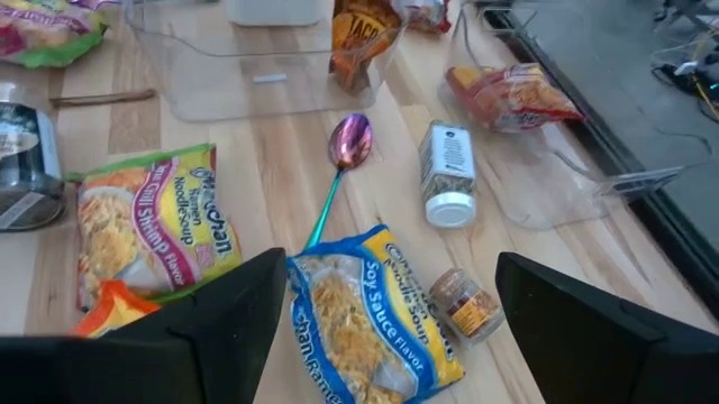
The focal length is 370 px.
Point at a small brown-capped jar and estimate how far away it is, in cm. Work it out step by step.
Location: (470, 310)
Opposite edges: (438, 279), (491, 332)
Span in pixels = sqrt((491 - 438)^2 + (332 - 279)^2) = 75 px
Actual span ≈ 5.5 cm
Depth = focal length * actual span / span in pixels = 370 * 5.5 / 75 = 27.1 cm
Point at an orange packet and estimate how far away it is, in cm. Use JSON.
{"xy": [365, 18], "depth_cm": 37.0}
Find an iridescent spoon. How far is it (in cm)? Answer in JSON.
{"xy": [351, 140], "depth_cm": 37.0}
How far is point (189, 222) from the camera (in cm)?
27.7
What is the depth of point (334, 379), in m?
0.222
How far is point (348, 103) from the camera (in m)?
0.424
